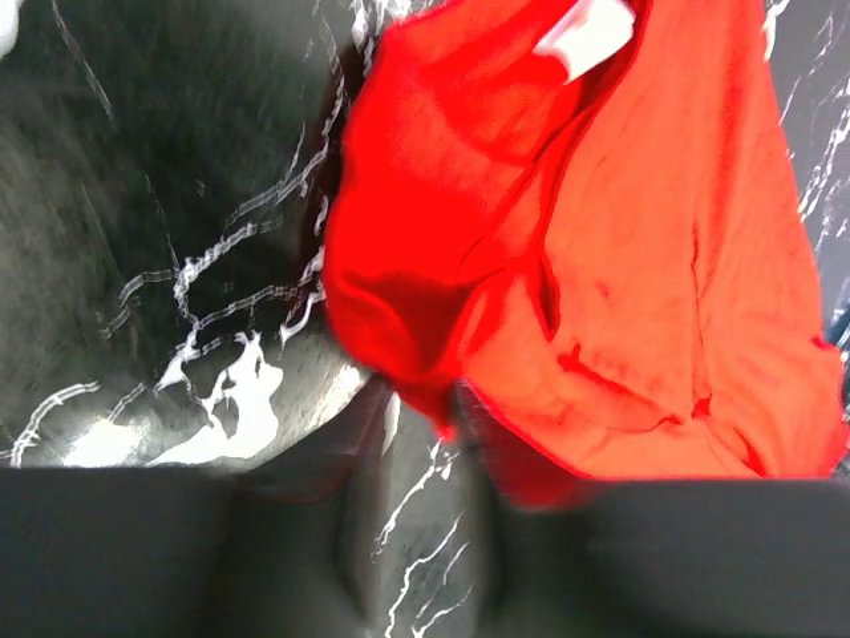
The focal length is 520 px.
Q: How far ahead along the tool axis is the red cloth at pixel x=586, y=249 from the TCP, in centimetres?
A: 7.8 centimetres
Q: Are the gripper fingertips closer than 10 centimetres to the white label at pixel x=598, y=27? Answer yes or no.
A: no
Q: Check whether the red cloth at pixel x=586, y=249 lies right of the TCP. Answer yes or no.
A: yes
